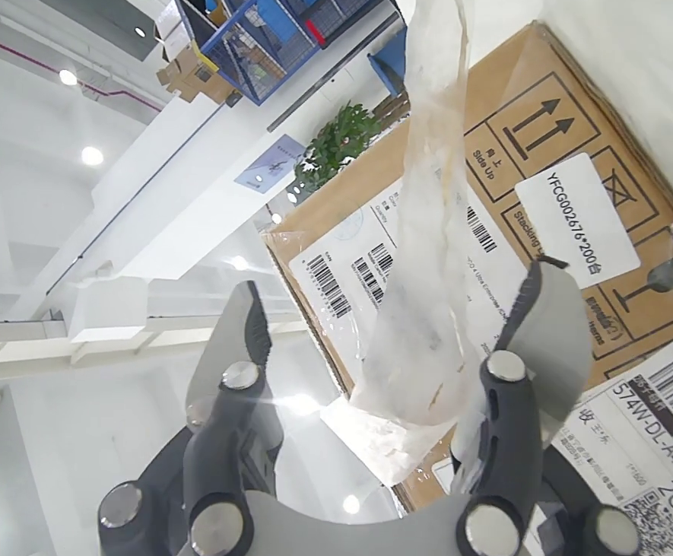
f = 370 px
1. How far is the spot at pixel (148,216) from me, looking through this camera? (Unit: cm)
~376.2cm.
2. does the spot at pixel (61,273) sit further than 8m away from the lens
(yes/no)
No.
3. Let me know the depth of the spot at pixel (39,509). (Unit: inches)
~140.2in.
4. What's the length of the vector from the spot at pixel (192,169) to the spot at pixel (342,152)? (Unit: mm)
~1403mm.
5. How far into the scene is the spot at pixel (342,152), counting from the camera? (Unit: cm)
~326.1cm.
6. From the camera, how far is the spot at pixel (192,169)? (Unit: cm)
~349.3cm.
